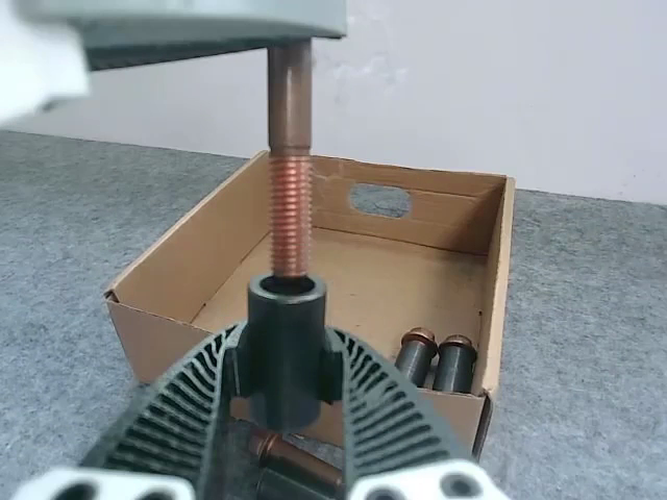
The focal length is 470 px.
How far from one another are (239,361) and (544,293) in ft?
0.864

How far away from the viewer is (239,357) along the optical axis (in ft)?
0.363

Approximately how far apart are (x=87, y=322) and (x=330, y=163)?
20.1 centimetres

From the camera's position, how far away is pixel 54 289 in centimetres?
34.9

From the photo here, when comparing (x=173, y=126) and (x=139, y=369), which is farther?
(x=173, y=126)

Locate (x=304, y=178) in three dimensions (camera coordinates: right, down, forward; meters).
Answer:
(-0.009, -0.017, 0.109)

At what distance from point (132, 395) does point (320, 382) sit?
0.193 meters

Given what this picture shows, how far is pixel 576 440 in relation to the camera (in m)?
0.226

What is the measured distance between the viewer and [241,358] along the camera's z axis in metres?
0.111

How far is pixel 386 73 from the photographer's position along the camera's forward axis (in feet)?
1.379

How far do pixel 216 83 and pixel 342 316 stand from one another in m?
0.302

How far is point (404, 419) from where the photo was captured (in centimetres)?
9.0

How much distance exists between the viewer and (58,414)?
0.833 ft

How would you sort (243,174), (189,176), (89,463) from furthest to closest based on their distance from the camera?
1. (189,176)
2. (243,174)
3. (89,463)

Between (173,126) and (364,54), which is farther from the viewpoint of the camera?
(173,126)

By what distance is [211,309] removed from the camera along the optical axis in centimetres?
30.7

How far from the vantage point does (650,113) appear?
0.374m

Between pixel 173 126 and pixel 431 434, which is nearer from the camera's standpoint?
pixel 431 434

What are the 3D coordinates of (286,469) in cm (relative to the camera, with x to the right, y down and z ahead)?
(-2.5, 9.7, 20.9)

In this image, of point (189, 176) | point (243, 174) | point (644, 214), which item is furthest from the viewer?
point (189, 176)

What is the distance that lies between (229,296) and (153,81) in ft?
1.000

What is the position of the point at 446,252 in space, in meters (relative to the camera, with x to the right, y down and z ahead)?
(0.080, 0.002, 0.357)

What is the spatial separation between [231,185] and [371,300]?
4.84 inches
